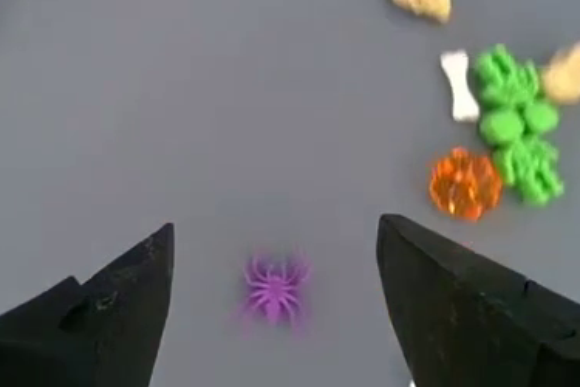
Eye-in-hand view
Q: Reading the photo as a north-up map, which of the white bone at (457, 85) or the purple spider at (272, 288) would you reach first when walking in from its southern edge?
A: the purple spider
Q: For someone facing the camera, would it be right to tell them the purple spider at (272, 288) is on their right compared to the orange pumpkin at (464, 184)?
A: yes
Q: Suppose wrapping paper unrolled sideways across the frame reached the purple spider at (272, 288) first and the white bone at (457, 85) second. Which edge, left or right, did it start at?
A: left
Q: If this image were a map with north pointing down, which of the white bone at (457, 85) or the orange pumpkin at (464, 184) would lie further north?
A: the orange pumpkin
